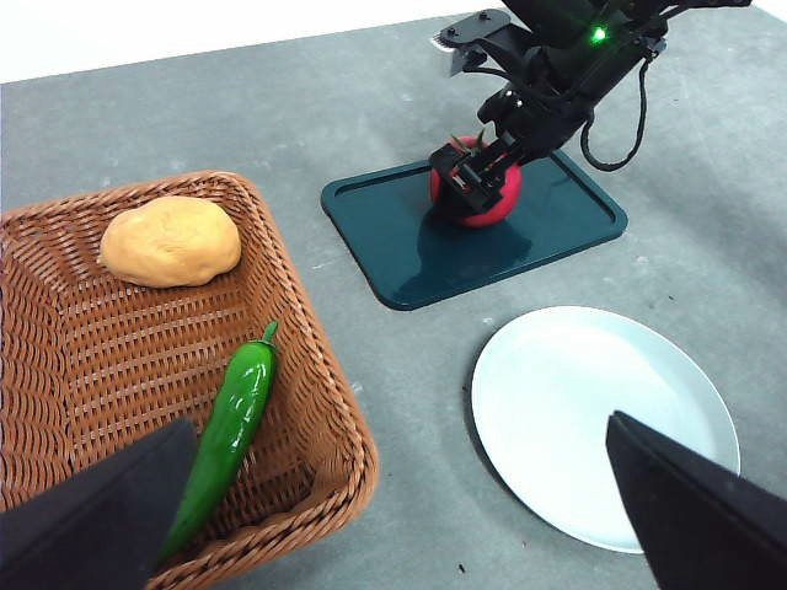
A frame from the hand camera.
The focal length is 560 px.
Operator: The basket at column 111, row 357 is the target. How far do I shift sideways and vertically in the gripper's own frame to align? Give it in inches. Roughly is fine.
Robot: 8 in left; 4 in down.
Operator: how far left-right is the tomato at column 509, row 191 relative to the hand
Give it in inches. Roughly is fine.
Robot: 4 in right.
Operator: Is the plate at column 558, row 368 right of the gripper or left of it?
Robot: Right.
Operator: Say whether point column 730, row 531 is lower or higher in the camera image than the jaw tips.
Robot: Lower.
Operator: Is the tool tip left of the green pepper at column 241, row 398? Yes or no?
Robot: No.
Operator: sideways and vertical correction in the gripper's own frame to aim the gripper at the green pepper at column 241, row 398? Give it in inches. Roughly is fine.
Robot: 4 in left; 4 in down.
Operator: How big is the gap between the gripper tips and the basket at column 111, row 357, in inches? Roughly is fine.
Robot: About 13 in.
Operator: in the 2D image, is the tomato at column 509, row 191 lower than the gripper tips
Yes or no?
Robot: No.
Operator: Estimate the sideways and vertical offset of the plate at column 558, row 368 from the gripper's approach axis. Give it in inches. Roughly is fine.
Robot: 5 in right; 5 in down.
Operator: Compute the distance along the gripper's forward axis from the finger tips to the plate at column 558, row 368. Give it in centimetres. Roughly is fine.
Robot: About 28 cm.
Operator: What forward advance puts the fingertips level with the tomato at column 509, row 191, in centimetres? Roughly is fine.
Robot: About 39 cm.
